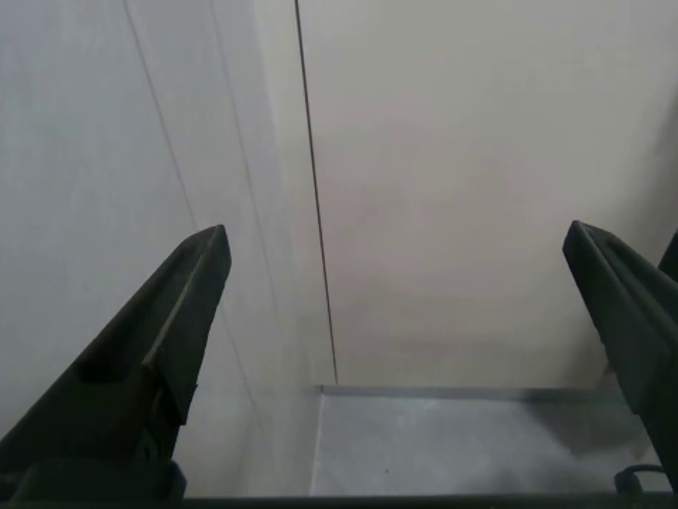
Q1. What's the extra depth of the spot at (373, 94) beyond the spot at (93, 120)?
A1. Subtracting the depth of the spot at (93, 120) from that of the spot at (373, 94) gives 24.0 centimetres.

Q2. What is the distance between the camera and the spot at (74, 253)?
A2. The estimated depth of the spot at (74, 253) from the camera is 15.8 centimetres.

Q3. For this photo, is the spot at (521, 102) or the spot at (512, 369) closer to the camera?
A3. The spot at (521, 102) and the spot at (512, 369) differ in depth, and the closer of them is the spot at (521, 102).

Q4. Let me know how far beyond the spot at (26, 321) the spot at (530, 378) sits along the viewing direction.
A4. Behind the spot at (26, 321), at a greater camera distance, sits the spot at (530, 378), by 53.6 centimetres.

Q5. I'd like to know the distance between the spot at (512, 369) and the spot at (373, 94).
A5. The segment joining the spot at (512, 369) and the spot at (373, 94) has a length of 46.3 centimetres.

